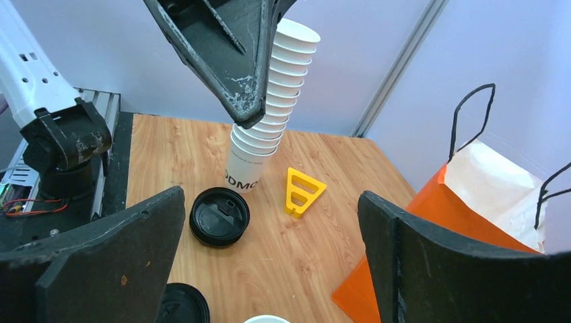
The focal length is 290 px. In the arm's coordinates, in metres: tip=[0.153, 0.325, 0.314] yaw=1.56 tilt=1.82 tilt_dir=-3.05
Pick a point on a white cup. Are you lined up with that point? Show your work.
White cup: at (246, 164)
Where the gripper would land if it went straight down: below the image
Error right in the image: about 0.009 m
Error up in the image: about 0.306 m
Image right, in the arm's axes = (cos(yaw), sin(yaw)) = (cos(1.56), sin(1.56)) = (0.011, 1.000)
Image up, in the arm's axes = (-sin(yaw), cos(yaw)) = (-1.000, 0.011)
Move = error right * image right + error up * image up = 0.009 * (0.011, 1.000) + 0.306 * (-1.000, 0.011) = (-0.306, 0.012) m
Goal = tip + move = (0.153, 0.325) + (-0.306, 0.012) = (-0.153, 0.337) m
Distance to move = sqrt((-0.306)^2 + 0.012^2) = 0.306 m
Lined up (within 0.02 m)? 0.306 >= 0.02, so no
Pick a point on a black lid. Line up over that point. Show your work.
Black lid: at (219, 221)
Where the gripper would land if it went straight down: below the image
Error right in the image: about -0.012 m
Error up in the image: about 0.203 m
Image right, in the arm's axes = (cos(yaw), sin(yaw)) = (cos(1.56), sin(1.56)) = (0.011, 1.000)
Image up, in the arm's axes = (-sin(yaw), cos(yaw)) = (-1.000, 0.011)
Move = error right * image right + error up * image up = -0.012 * (0.011, 1.000) + 0.203 * (-1.000, 0.011) = (-0.203, -0.010) m
Goal = tip + move = (0.153, 0.325) + (-0.203, -0.010) = (-0.050, 0.315) m
Distance to move = sqrt((-0.203)^2 + (-0.010)^2) = 0.203 m
Lined up before moving (within 0.02 m)? 0.203 >= 0.02, so no
